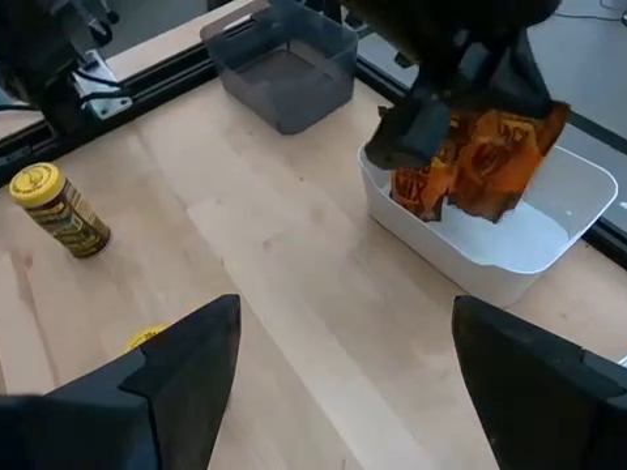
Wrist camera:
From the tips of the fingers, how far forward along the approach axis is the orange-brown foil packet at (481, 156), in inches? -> Roughly 10.1 inches
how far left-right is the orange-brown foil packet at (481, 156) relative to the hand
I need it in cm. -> Right: 13.5 centimetres
